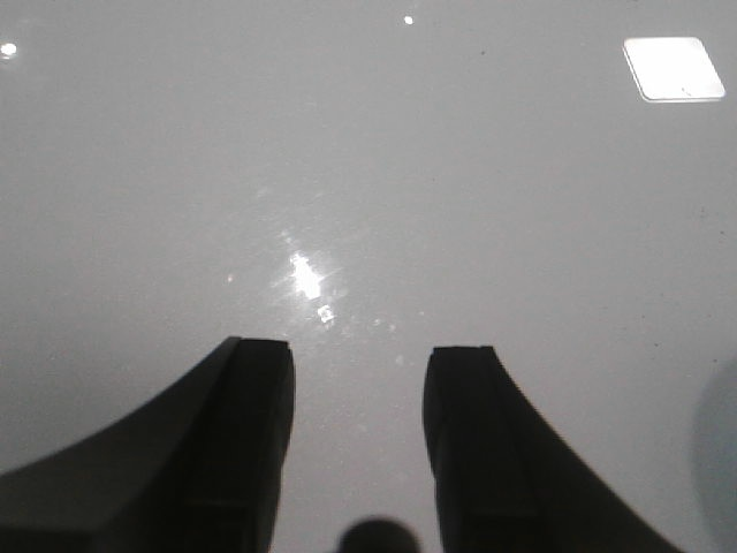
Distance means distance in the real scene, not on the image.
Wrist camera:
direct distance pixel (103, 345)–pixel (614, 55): 45 cm
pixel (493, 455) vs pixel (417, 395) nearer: Pixel (493, 455)
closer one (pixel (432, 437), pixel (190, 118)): Pixel (432, 437)
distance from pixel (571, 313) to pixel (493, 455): 29 cm
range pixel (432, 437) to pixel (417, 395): 23 cm
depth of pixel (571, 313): 35 cm
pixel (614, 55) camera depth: 48 cm
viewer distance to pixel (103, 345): 34 cm
